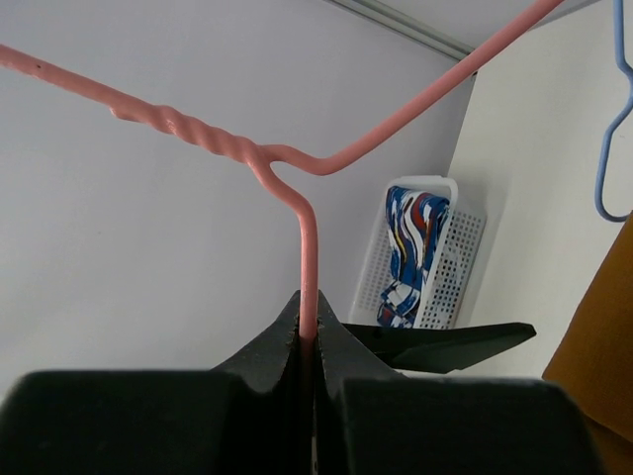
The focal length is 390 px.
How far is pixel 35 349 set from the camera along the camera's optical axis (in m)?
0.718

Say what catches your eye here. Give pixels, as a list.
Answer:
- pink hanger [309, 248]

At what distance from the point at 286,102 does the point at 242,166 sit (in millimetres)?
156

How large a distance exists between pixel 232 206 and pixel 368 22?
1.551ft

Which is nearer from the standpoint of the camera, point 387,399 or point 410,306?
point 387,399

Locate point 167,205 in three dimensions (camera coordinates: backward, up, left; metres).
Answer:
(-0.743, 0.068, 0.286)

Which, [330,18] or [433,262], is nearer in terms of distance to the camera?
[433,262]

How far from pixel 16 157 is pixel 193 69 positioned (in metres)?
0.343

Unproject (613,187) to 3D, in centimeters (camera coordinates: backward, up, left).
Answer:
(-49.0, 6.8, -38.0)

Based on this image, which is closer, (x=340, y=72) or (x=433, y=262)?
(x=433, y=262)

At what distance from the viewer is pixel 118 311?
748mm

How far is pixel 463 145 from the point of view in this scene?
2.615 feet

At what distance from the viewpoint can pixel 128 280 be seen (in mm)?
744

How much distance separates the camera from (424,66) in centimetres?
84.9

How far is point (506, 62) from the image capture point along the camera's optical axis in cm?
73.1

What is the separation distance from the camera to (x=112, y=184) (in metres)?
0.711

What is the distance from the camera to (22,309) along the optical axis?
0.701m

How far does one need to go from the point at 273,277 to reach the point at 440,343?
2.078ft
